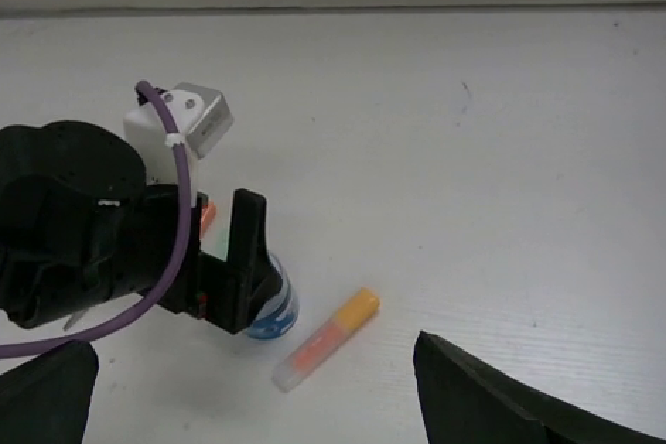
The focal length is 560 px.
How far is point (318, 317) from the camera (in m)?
0.532
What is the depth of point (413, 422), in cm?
47.3
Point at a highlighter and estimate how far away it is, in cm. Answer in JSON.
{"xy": [359, 308], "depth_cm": 50.9}
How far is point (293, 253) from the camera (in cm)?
56.7
